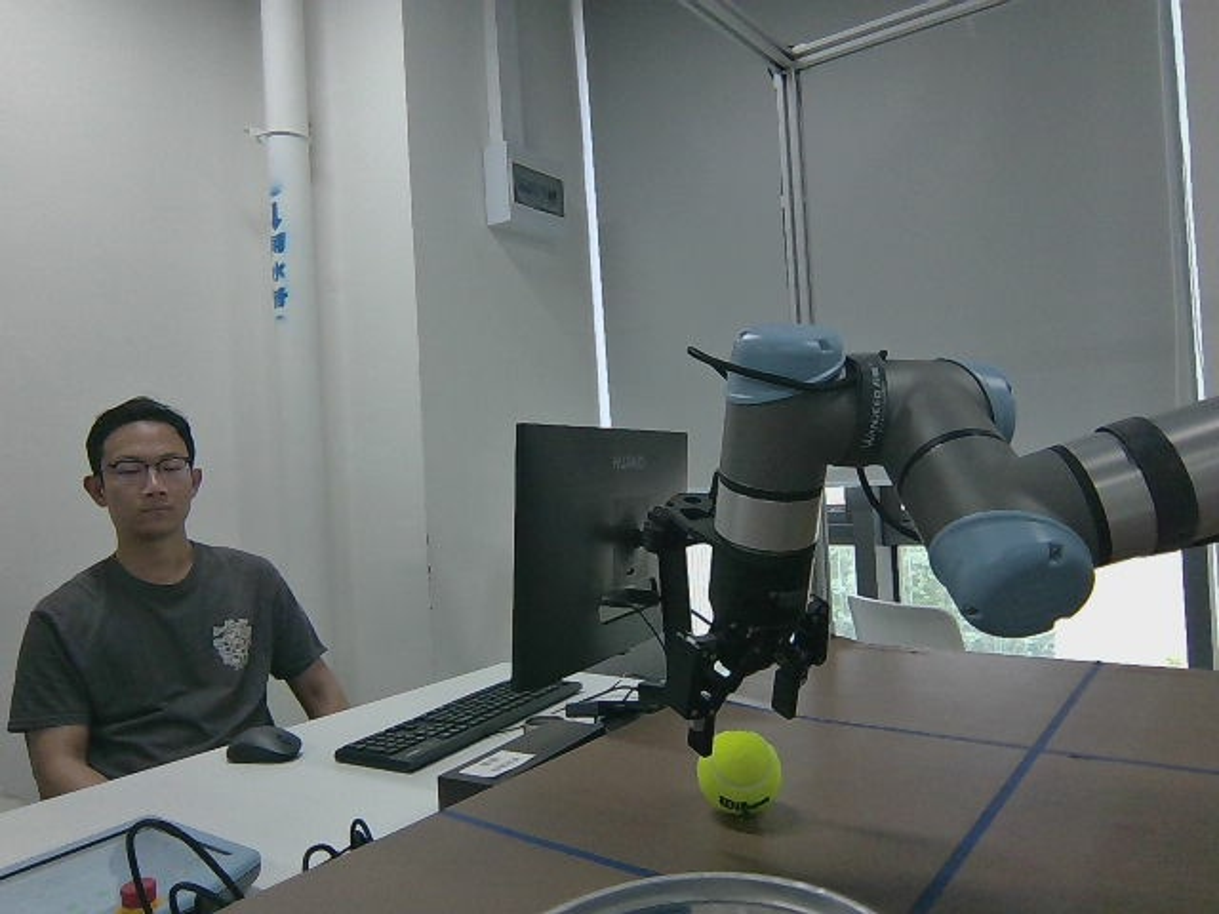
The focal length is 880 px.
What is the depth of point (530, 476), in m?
1.035
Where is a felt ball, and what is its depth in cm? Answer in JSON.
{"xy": [743, 770], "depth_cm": 70.8}
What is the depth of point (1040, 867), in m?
0.605
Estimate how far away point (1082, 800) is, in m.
0.715
